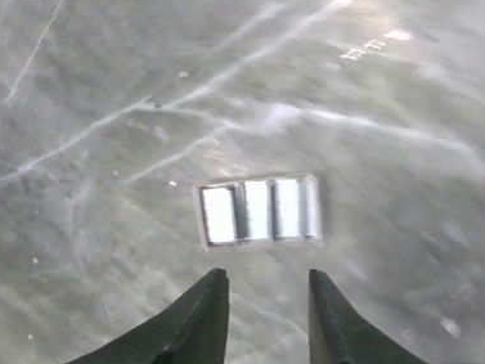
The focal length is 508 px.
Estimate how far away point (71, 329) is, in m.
0.267
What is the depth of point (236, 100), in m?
0.224
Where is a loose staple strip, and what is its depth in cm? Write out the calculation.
Position in the image: (259, 209)
Opposite edges: (198, 215), (319, 206)
Size in the image = sqrt((319 - 198)^2 + (215 - 206)^2) = 121 px
Actual size: about 5.7 cm
Distance = focal length * actual size / size in the image = 508 * 5.7 / 121 = 23.9 cm
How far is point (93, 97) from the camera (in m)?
0.237
